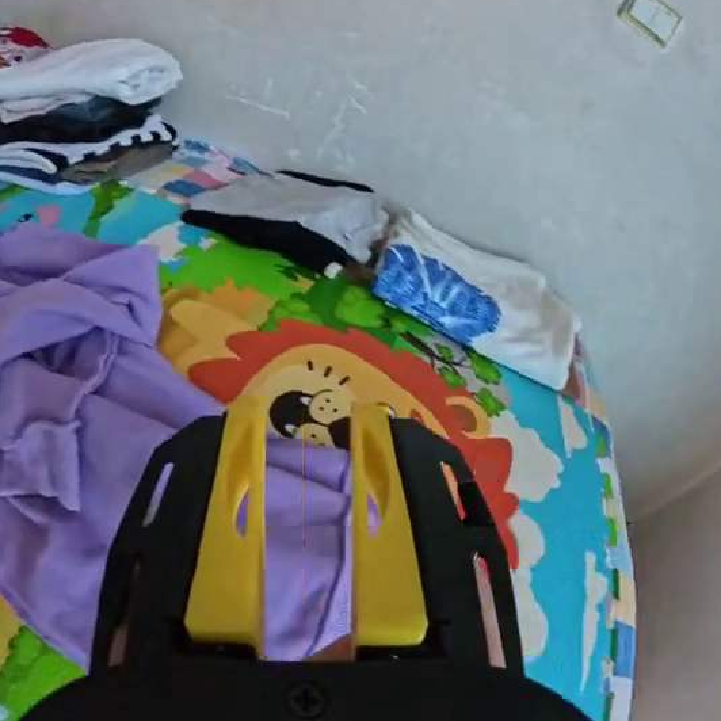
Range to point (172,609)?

52 mm

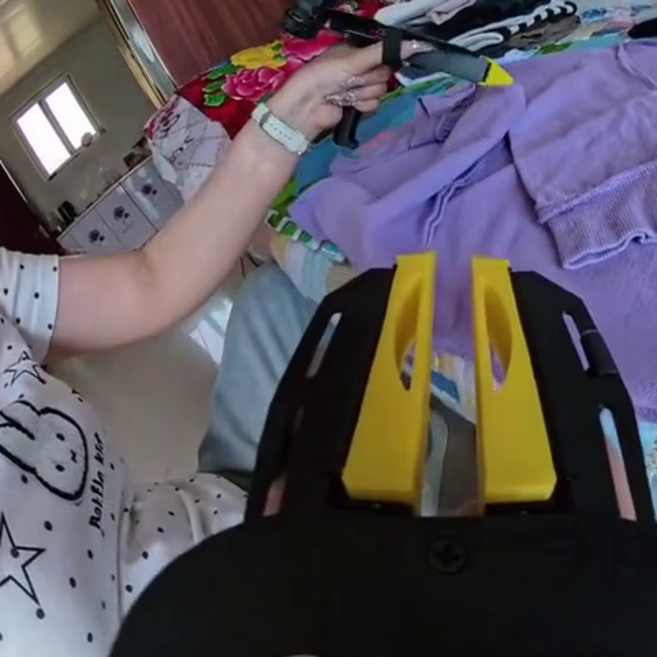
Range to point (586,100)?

328 mm

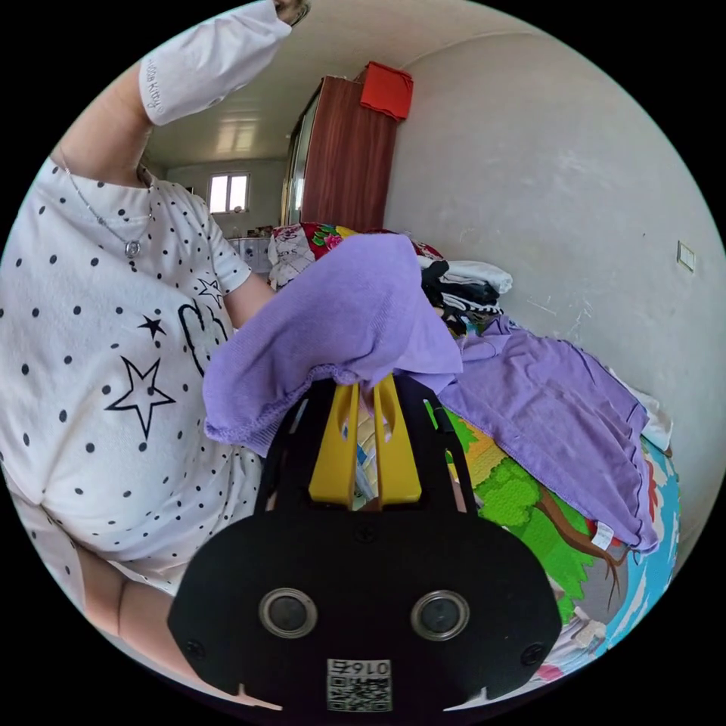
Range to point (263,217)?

3704 mm

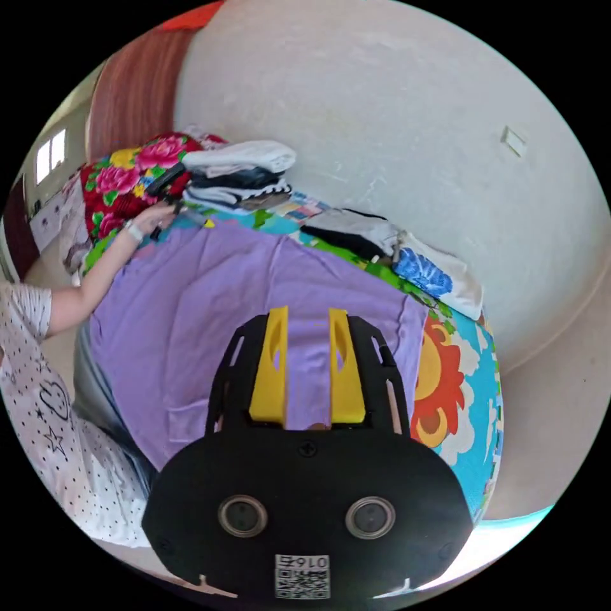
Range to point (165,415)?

205 mm

